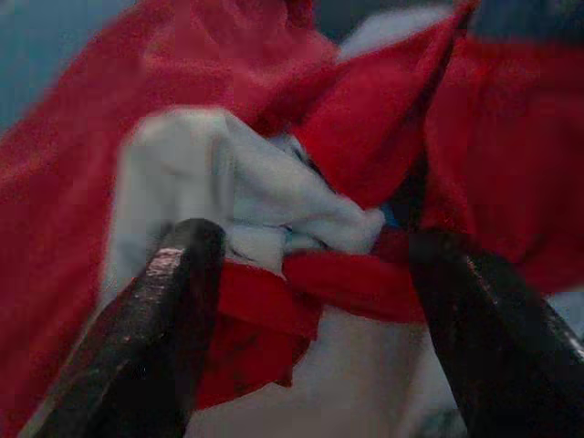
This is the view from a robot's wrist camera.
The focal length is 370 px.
<question>dist point (145, 227) to point (331, 282) (centimetres)? Answer in a sentence.</question>
<answer>The direct distance between point (145, 227) and point (331, 282) works out to 5.7 cm.</answer>
<question>Estimate, in the real 3D scene, the distance from point (182, 423) to point (422, 224). Answer in centimetres. Answer in a sentence.</question>
<answer>Taking depth into account, point (182, 423) and point (422, 224) are 8.1 cm apart.</answer>
<question>Next: point (331, 282) or point (182, 423), which is closer to the camera? Answer in a sentence.</question>
<answer>The nearer to the camera, of point (331, 282) and point (182, 423), is point (182, 423).</answer>
<question>What's the range from the camera to point (516, 288) (centimetres)? Answer in a sentence.</question>
<answer>As far as I can tell, point (516, 288) is 6.6 cm from the camera.</answer>
<question>I'd like the distance from the camera to point (422, 224). Answer in centimetres. Answer in a sentence.</question>
<answer>The distance from the camera to point (422, 224) is 10.9 cm.</answer>
<question>What distance separates point (145, 227) from the camera (centimetres)? Answer in a sentence.</question>
<answer>Measured from the camera, point (145, 227) is 10.7 cm away.</answer>
